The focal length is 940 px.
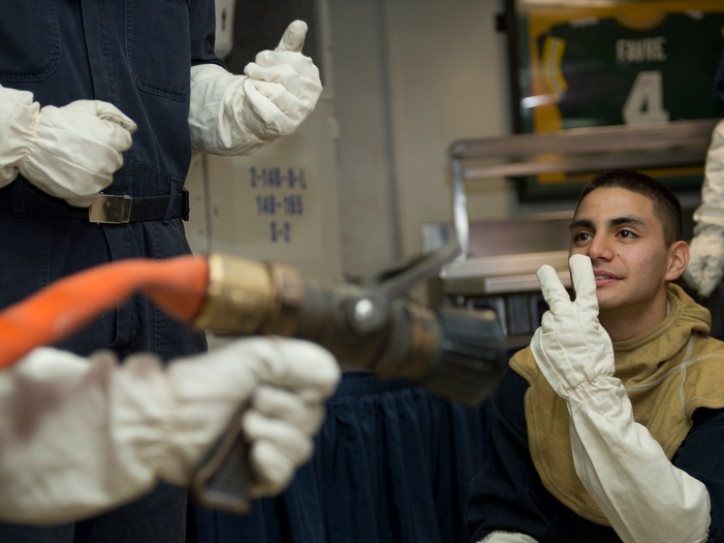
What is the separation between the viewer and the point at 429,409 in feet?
6.41

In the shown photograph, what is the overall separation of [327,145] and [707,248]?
1330 millimetres

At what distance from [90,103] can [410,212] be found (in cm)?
269

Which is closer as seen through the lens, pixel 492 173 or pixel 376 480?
pixel 376 480

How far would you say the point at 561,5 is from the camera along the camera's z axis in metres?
3.69

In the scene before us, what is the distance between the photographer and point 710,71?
3.71 meters

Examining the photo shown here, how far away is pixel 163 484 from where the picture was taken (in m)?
1.31

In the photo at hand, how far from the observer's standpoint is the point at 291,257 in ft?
9.45

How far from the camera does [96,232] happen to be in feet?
4.21

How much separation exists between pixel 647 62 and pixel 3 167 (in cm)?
306

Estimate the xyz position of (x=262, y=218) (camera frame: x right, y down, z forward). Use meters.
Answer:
(-0.29, -0.16, 2.80)

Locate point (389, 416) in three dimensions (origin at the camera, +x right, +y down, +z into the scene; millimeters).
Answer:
(56, 291, 1879)

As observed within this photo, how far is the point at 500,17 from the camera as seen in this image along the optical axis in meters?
3.79

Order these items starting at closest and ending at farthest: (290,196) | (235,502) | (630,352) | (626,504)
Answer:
(235,502)
(626,504)
(630,352)
(290,196)

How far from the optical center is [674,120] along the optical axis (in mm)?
3700

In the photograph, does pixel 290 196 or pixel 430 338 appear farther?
pixel 290 196

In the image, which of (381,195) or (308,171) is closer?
(308,171)

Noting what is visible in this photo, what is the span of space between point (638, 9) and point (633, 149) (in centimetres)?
70

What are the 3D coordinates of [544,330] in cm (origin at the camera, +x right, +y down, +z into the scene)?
(26, 9, 136)

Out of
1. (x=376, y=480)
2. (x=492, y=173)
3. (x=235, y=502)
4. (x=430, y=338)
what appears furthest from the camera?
(x=492, y=173)

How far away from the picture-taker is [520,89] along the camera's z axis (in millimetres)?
3707

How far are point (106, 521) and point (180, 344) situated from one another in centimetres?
26

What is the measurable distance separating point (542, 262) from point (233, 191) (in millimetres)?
966
